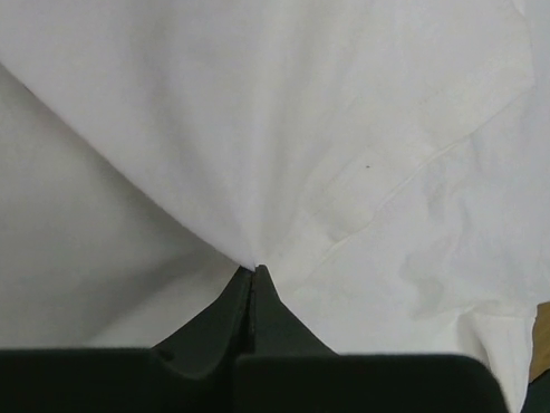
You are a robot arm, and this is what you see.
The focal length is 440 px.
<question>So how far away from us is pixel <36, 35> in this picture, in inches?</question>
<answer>4.6 in</answer>
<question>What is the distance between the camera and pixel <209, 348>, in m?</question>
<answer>0.077 m</answer>
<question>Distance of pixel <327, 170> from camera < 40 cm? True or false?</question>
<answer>true</answer>
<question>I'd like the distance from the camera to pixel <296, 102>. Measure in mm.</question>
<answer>159 mm</answer>
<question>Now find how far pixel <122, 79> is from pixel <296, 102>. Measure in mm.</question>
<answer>61 mm</answer>
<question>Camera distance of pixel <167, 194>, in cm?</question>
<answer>14.6 cm</answer>
